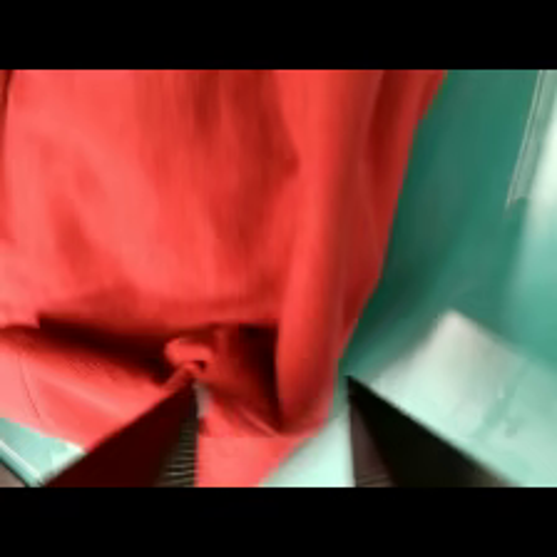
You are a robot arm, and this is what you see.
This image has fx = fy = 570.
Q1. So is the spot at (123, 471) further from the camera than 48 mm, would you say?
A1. yes

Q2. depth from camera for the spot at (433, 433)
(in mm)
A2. ~129 mm

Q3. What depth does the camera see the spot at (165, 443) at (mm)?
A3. ~121 mm

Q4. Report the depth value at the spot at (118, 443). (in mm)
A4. ~120 mm

